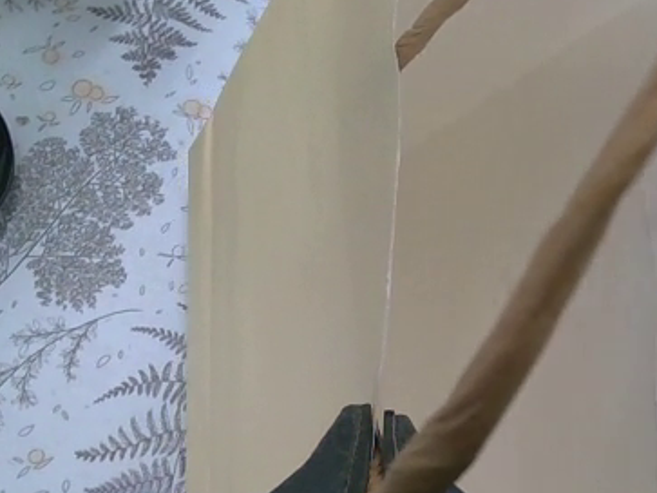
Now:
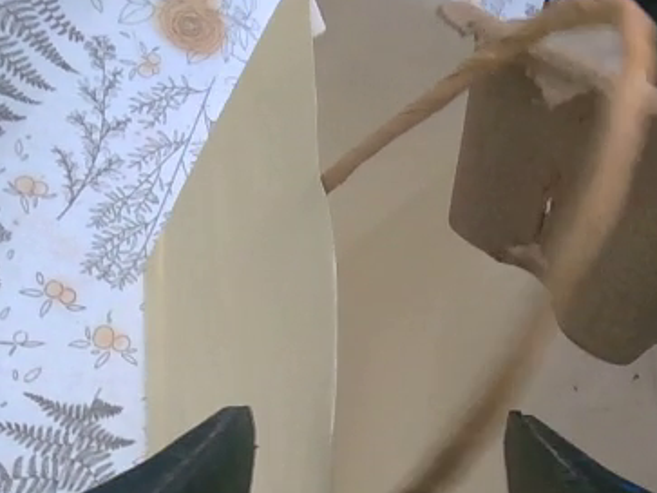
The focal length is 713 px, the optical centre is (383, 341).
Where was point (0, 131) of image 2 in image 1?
[174, 56]
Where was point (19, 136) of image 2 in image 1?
[189, 62]
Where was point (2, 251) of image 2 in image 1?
[168, 168]
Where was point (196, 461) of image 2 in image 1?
on the gripper
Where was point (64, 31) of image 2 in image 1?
out of view
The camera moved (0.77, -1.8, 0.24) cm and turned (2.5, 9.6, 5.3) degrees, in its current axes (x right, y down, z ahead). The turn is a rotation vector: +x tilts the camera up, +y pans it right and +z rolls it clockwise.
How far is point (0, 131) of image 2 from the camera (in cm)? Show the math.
Match in image 1: (174, 56)
Lens distortion: small
With the camera's turn undone = (174, 56) rotated by (-2.5, -9.6, -5.3) degrees = (15, 100)
Shift in y = 100 - 131 = -31 px
Pixels from centre = 100 - 341 = -241 px
Depth = (focal length * move down - pixels from centre * move ahead) / shift = (713 * (-1.8) - (-241) * 0.24) / (-31) = (-1283.4 - (-57.84)) / (-31) = -1225.56 / (-31) = 39.5 cm
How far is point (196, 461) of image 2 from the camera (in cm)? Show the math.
Match in image 1: it moves with the camera, so can't triangulate
Depth by eye ~ 11.1 cm
